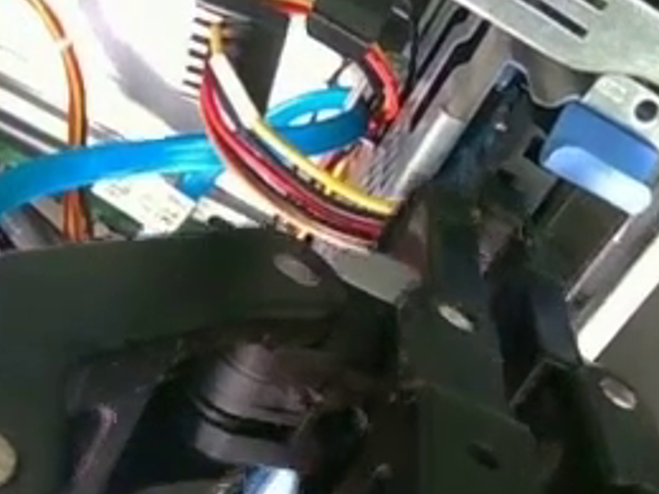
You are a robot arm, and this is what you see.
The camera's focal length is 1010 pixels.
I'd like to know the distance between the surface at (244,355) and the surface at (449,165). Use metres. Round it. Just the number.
0.06
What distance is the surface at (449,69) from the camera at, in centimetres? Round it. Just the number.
19
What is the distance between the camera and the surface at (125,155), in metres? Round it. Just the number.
0.20
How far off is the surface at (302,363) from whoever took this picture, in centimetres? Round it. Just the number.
11
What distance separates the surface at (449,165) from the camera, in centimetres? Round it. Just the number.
16
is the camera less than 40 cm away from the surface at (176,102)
yes
